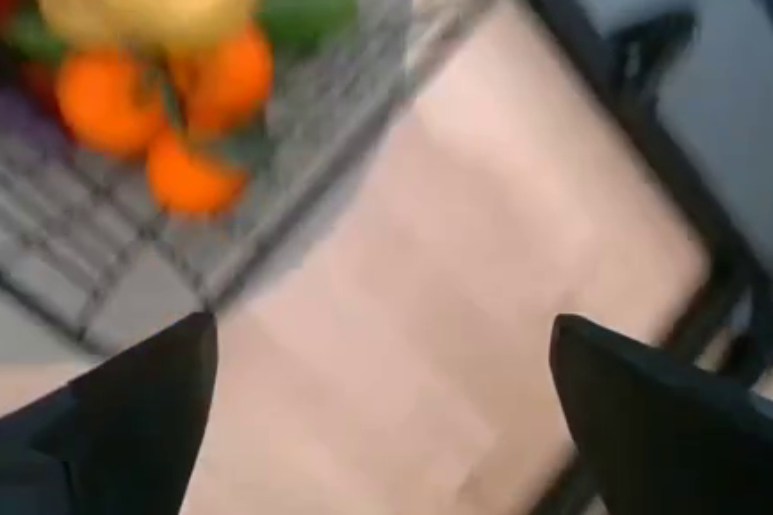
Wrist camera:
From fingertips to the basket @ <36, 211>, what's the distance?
Around 22.7 centimetres
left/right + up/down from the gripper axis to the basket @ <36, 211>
Left 15.2 centimetres, down 2.4 centimetres
